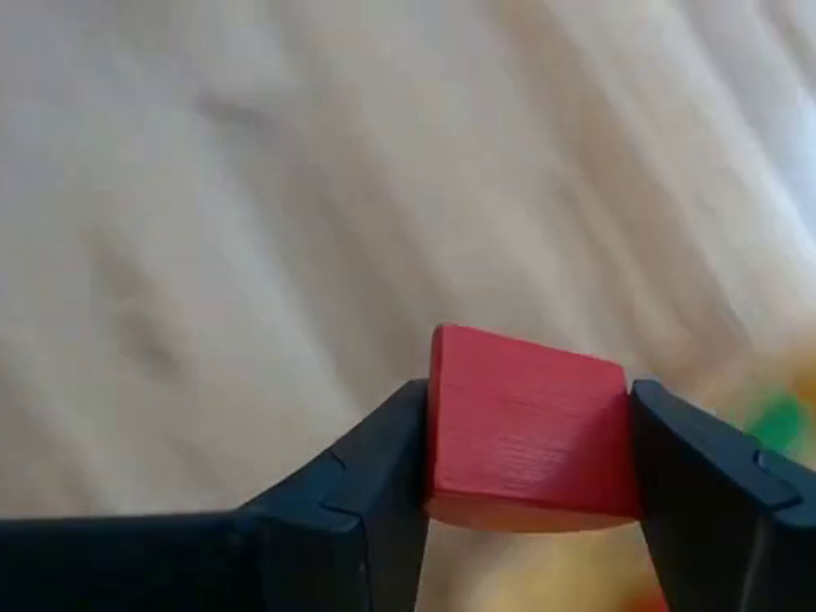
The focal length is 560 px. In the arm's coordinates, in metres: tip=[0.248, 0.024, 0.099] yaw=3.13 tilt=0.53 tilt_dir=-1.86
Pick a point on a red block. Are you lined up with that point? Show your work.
Red block: pixel (532, 446)
Where the gripper would land: (535, 401)
Error right in the image ~ -0.006 m
Error up in the image ~ -0.007 m
Image right, in the arm's axes = (cos(yaw), sin(yaw)) = (cos(3.13), sin(3.13)) = (-1.000, 0.012)
Image up, in the arm's axes = (-sin(yaw), cos(yaw)) = (-0.012, -1.000)
Move = error right * image right + error up * image up = -0.006 * (-1.000, 0.012) + (-0.007) * (-0.012, -1.000) = (0.006, 0.007) m
Target = tip + move = (0.248, 0.024) + (0.006, 0.007) = (0.254, 0.031) m
Length of the move = sqrt(0.006**2 + 0.007**2) = 0.009 m
Lined up (within 0.02 m)? 0.009 < 0.02, so yes
